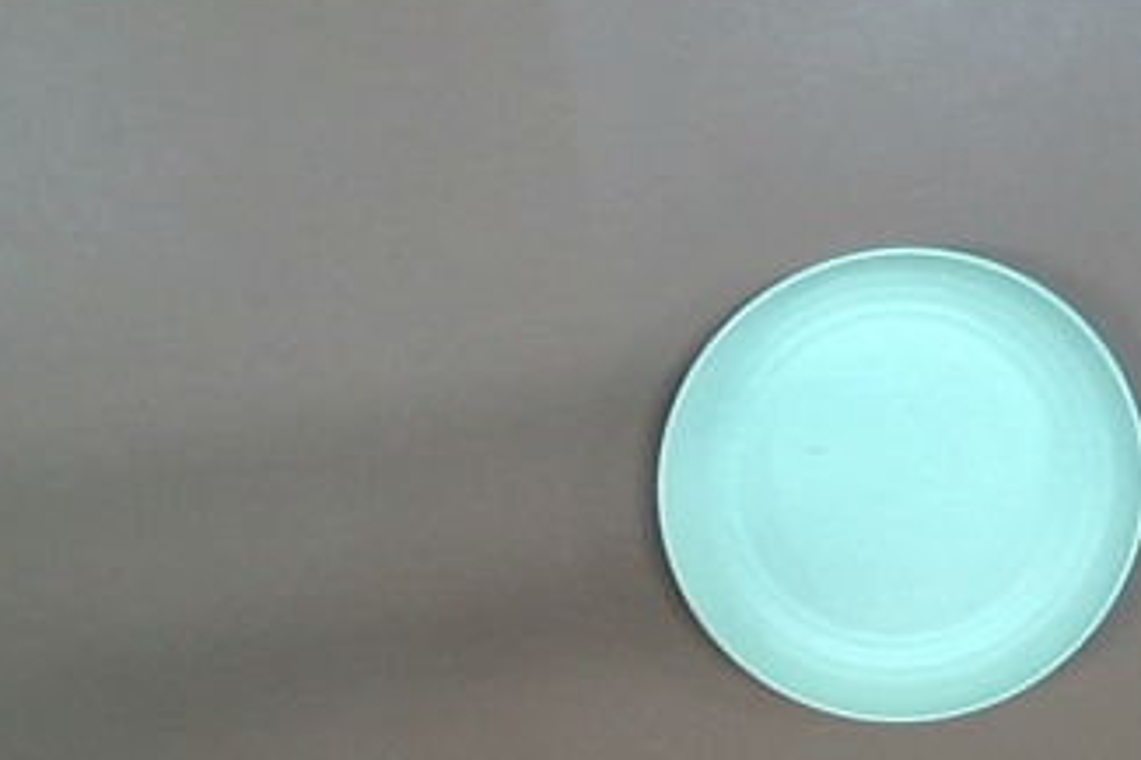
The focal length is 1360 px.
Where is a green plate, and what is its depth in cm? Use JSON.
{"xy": [904, 481], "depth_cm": 64.5}
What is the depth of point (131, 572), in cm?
67.2
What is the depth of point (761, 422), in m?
0.642
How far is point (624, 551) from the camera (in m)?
0.661
